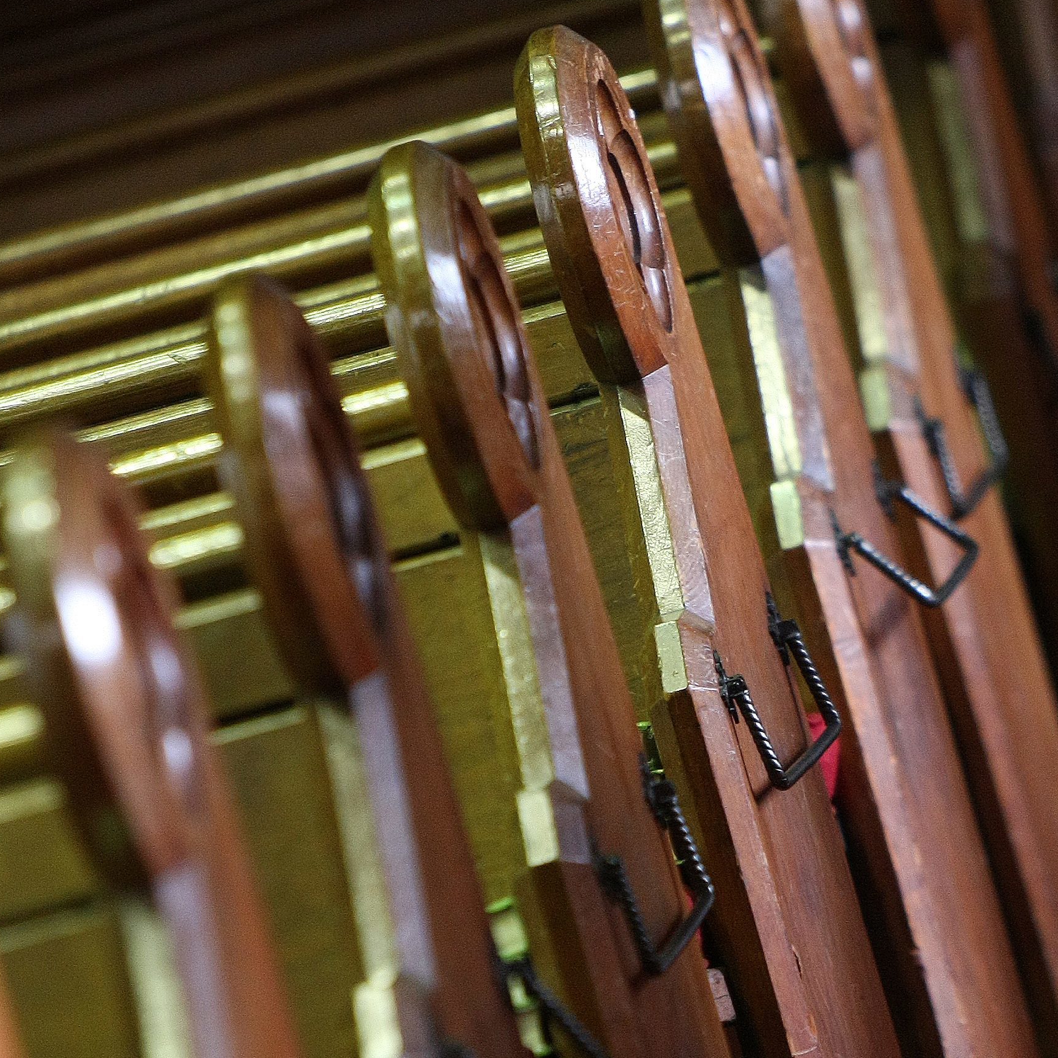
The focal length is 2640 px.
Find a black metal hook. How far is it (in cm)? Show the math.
Pixel: (684, 867)
Edge pixels: (646, 724), (663, 971)
Apparent size = √((663 - 646)² + (971 - 724)²) = 248 px
Real size ≈ 8.6 cm
Distance from the camera = focal length × real size / apparent size = 2640 × 8.6 / 248 = 91.5 cm
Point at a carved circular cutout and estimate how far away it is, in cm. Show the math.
Pixel: (104, 658)
Edge pixels: (47, 429), (150, 887)
Apparent size = √((150 - 47)² + (887 - 429)²) = 469 px
Real size ≈ 12.2 cm
Distance from the camera = focal length × real size / apparent size = 2640 × 12.2 / 469 = 68.7 cm
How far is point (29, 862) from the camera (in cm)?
101.9
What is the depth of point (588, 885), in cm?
86.3
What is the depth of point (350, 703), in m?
0.783
